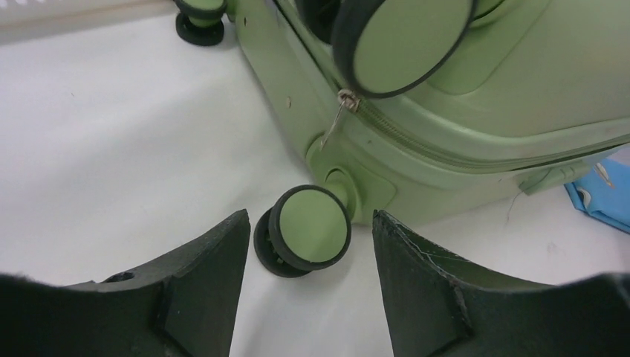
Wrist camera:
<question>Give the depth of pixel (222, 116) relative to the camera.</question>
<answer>around 30.8 centimetres</answer>
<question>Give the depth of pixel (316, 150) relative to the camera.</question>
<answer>around 24.8 centimetres</answer>
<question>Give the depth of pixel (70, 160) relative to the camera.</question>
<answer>around 23.1 centimetres</answer>
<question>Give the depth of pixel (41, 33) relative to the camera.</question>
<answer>around 29.9 centimetres</answer>
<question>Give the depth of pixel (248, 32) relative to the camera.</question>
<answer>around 33.7 centimetres</answer>
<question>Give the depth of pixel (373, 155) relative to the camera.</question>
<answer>around 19.2 centimetres</answer>
